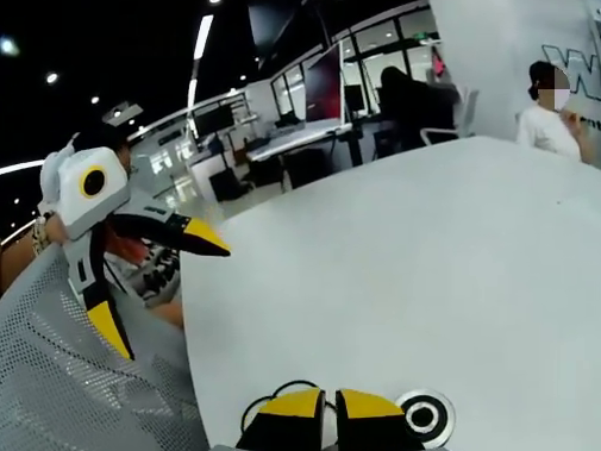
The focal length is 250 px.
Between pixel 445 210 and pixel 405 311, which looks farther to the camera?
pixel 445 210

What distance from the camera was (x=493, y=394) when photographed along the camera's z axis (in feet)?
0.337

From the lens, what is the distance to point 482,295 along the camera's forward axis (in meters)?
0.182

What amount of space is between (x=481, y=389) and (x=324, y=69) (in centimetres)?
79.2

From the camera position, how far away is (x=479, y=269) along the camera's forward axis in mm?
212

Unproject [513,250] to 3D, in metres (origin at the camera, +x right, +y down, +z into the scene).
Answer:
(0.248, 0.019, 0.218)

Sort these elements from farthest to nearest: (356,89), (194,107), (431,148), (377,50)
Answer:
(194,107)
(377,50)
(356,89)
(431,148)

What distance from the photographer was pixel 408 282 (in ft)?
0.749

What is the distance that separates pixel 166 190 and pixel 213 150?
129.4cm

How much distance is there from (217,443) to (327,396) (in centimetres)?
9.5

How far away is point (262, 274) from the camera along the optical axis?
312mm

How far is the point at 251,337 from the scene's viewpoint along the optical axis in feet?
0.722

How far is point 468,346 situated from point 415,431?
8.7 cm

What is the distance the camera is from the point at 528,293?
0.161 m

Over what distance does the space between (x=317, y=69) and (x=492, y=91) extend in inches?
67.24

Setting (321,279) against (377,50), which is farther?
(377,50)

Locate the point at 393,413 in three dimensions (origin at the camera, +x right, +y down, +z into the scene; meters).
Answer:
(0.031, 0.065, 0.066)

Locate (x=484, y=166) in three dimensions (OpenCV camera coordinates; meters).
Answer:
(0.443, -0.168, 0.491)

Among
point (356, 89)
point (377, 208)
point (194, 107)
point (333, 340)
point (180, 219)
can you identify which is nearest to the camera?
point (333, 340)

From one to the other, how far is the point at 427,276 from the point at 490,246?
10.1 cm

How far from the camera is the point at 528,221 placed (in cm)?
25.6

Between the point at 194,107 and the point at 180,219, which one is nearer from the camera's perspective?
the point at 180,219

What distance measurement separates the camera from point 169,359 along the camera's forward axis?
21.4 centimetres
